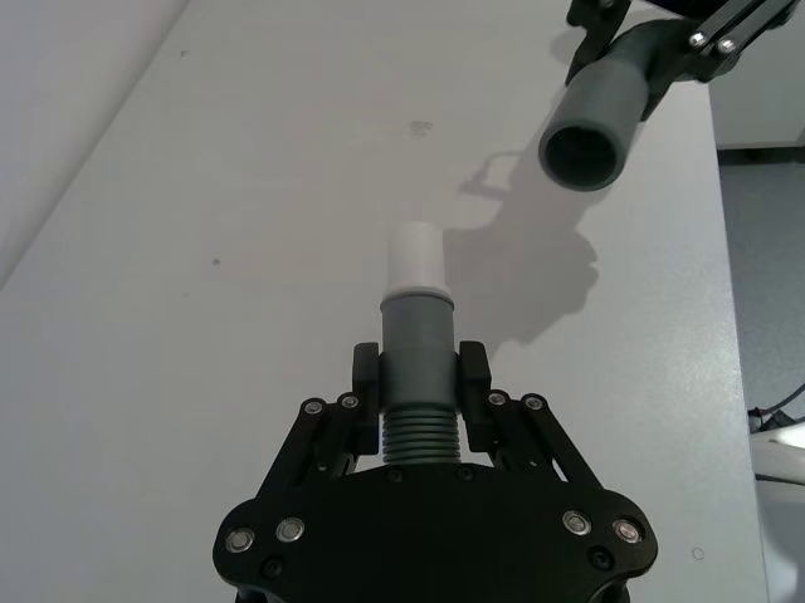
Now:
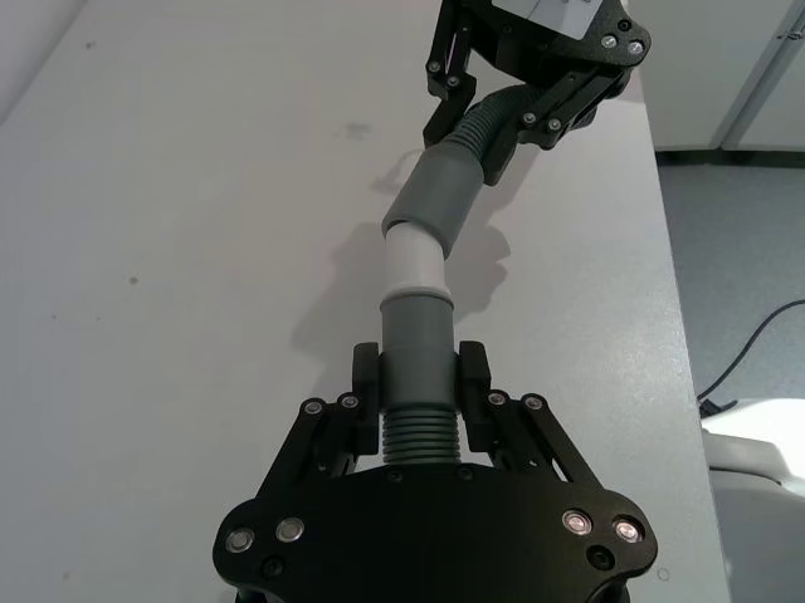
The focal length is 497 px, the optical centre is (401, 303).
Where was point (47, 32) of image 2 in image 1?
[148, 42]
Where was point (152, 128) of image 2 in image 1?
[235, 128]
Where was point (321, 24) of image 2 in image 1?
[390, 28]
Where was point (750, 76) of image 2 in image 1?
out of view
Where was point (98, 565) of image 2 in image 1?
[185, 505]
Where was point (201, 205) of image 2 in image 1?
[277, 199]
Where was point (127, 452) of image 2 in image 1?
[209, 414]
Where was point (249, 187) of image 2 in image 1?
[319, 183]
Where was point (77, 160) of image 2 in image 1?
[171, 157]
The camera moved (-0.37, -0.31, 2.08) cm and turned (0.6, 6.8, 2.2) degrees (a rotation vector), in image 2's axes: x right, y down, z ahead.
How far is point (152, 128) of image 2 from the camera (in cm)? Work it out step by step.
In image 1: (235, 128)
Lens distortion: small
With the camera's turn undone = (235, 128) rotated by (-0.6, -6.8, -2.2) degrees = (160, 133)
Parallax in x = 160 - 152 = 8 px, too small to triangulate
Depth by eye ≈ 36.0 cm
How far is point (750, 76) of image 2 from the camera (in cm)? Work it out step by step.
In image 1: out of view, so can't triangulate
Depth by eye ≈ 102.7 cm
